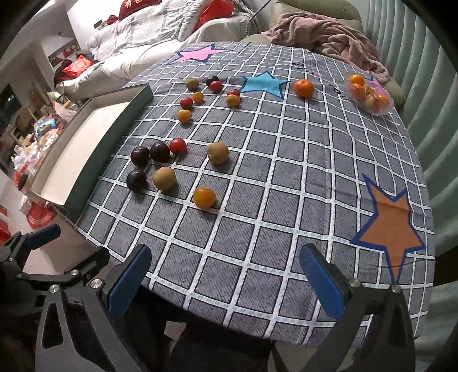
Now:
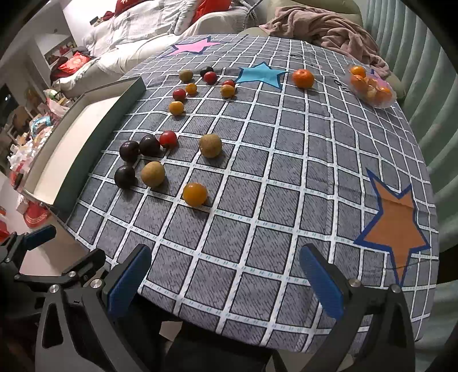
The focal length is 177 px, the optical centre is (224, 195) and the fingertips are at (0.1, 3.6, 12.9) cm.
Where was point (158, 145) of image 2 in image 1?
[168, 151]
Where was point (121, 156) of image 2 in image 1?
[132, 160]
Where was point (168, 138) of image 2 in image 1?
[177, 144]
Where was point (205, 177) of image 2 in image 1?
[212, 182]
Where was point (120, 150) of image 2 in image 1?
[132, 155]
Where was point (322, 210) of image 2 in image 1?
[320, 212]
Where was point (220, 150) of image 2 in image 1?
[226, 157]
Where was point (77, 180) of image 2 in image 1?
[88, 183]
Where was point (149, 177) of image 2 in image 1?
[161, 182]
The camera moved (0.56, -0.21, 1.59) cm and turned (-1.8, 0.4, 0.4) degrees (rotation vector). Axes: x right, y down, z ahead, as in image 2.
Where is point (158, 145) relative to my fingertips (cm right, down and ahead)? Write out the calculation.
Match in image 1: (168, 151)
Lens distortion: small
Without the rotation = (168, 151) rotated by (1.8, -0.4, -0.4) degrees = (166, 145)
Disparity in x = 166 - 158 = 8 px, too small to triangulate
Depth ≈ 19.6 cm
Right of the camera ≈ -8.0 cm
Down from the camera ≈ -6.1 cm
Offset = (right, down, depth) - fingertips = (-8.0, -6.1, 19.6) - (0.1, 3.6, 12.9) = (-8.1, -9.7, 6.7) cm
Between the fingers? no
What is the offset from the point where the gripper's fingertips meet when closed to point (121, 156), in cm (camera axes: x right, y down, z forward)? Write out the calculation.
Match in image 1: (132, 160)
Lens distortion: too large to triangulate
Depth ≈ 19.2 cm
Right of the camera ≈ -13.1 cm
Down from the camera ≈ -5.0 cm
Offset = (right, down, depth) - fingertips = (-13.1, -5.0, 19.2) - (0.1, 3.6, 12.9) = (-13.2, -8.6, 6.3) cm
Between the fingers? no
